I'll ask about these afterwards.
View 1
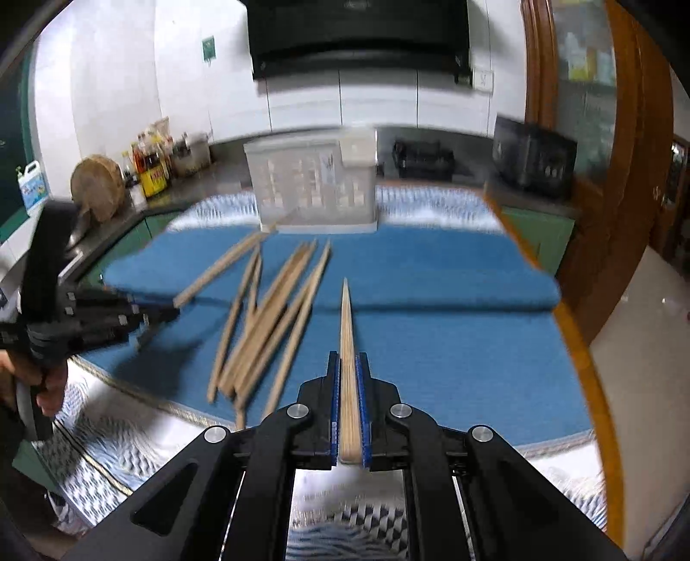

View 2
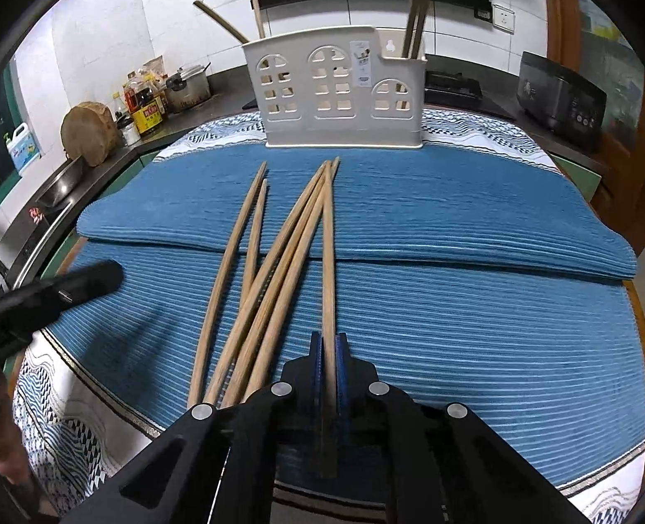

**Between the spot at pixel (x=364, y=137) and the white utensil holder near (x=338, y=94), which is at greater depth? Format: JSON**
{"answer": "spot at pixel (x=364, y=137)"}

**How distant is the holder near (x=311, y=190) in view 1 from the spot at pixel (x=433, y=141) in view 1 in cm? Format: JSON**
{"answer_cm": 89.5}

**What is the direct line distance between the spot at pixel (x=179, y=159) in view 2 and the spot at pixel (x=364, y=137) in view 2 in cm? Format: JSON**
{"answer_cm": 28.6}

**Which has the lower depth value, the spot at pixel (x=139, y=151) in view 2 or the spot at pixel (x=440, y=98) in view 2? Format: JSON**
{"answer": "spot at pixel (x=440, y=98) in view 2"}

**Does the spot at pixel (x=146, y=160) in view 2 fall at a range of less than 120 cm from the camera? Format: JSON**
{"answer": true}

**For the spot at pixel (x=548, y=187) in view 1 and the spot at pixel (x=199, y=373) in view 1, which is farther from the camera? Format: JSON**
{"answer": "spot at pixel (x=548, y=187) in view 1"}

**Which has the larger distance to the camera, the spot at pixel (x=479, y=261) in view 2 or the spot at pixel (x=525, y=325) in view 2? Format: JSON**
{"answer": "spot at pixel (x=479, y=261) in view 2"}

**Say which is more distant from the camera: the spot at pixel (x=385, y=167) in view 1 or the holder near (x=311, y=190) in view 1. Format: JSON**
{"answer": "spot at pixel (x=385, y=167) in view 1"}

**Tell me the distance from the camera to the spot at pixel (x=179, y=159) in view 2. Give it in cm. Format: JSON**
{"answer_cm": 33.8}

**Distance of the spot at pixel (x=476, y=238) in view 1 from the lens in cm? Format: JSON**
{"answer_cm": 36.2}

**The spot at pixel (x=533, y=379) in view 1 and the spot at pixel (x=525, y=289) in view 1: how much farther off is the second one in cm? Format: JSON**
{"answer_cm": 6.2}

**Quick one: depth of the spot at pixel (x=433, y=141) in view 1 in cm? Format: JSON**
{"answer_cm": 96.2}

